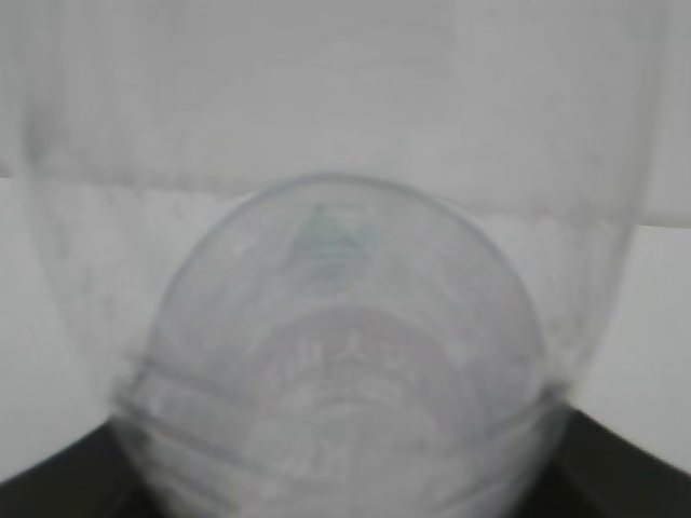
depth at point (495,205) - 44 cm
